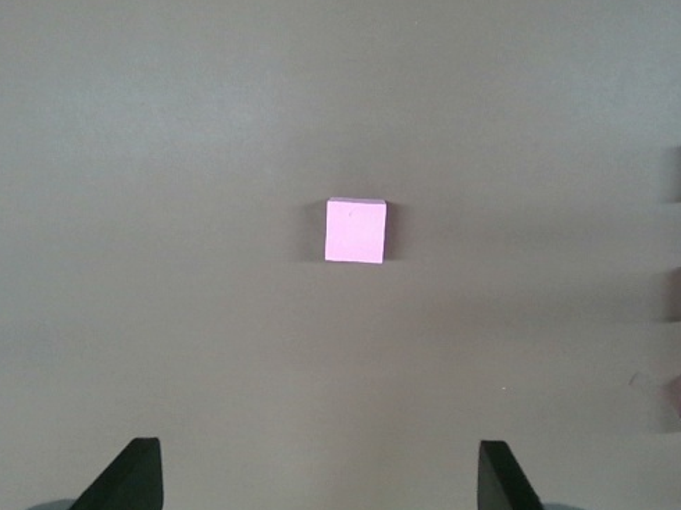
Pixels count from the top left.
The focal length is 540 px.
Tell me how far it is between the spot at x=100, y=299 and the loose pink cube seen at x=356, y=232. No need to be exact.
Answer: 32 cm.
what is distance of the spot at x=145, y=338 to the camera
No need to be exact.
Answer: 65 cm.
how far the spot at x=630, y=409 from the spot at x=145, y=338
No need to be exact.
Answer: 60 cm.
